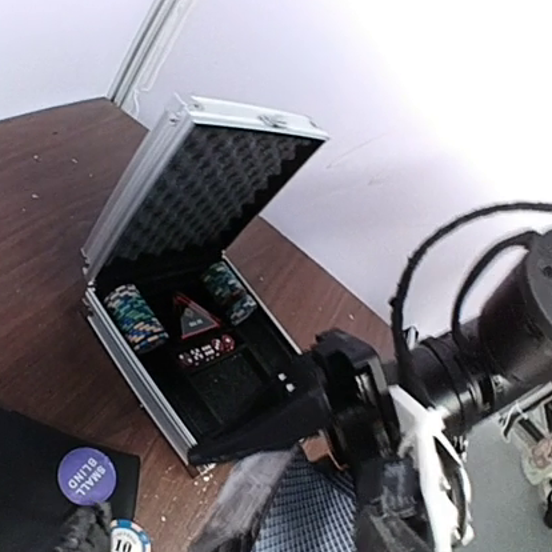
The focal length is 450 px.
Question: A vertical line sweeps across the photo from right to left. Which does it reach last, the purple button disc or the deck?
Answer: the purple button disc

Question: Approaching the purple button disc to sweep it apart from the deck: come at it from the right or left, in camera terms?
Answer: right

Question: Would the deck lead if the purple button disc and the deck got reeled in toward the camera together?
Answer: yes

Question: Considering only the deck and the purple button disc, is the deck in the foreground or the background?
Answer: the foreground

